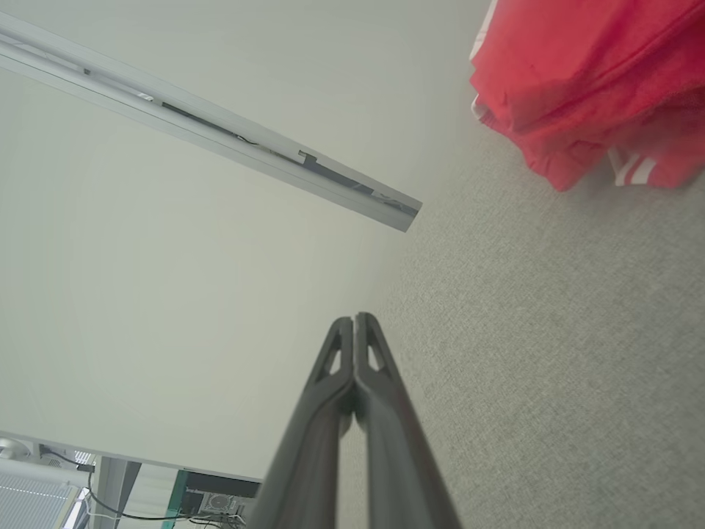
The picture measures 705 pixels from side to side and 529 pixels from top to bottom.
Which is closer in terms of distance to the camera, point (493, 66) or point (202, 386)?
point (493, 66)

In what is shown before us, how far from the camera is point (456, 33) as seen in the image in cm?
61.5

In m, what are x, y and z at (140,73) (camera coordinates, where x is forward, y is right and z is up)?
(0.595, -0.341, 0.306)

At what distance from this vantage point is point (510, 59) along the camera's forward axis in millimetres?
174

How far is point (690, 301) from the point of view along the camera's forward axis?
0.13m

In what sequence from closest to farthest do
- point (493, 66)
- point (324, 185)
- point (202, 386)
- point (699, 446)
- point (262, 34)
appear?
point (699, 446)
point (493, 66)
point (262, 34)
point (324, 185)
point (202, 386)

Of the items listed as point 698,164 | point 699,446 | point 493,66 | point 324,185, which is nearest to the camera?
point 699,446

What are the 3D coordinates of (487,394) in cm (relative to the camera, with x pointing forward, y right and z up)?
(19.8, 7.5, -7.3)

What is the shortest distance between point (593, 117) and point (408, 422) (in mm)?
147

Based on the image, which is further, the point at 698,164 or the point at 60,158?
the point at 60,158

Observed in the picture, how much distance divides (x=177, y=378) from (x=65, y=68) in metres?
0.63

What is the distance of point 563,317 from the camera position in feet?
0.57

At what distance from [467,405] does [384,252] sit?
1.843 feet

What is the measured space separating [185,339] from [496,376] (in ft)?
2.48

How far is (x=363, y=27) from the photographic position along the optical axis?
0.60 meters

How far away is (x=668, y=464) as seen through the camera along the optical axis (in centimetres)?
11.5

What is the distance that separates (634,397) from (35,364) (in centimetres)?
104.3

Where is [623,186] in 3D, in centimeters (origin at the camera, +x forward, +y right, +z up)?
(17.5, 13.0, 3.7)

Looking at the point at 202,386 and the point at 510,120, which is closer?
the point at 510,120

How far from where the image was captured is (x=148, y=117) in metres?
0.62

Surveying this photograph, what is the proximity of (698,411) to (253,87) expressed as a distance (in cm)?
67.3

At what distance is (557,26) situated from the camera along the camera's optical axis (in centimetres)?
16.6

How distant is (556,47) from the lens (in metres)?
0.16
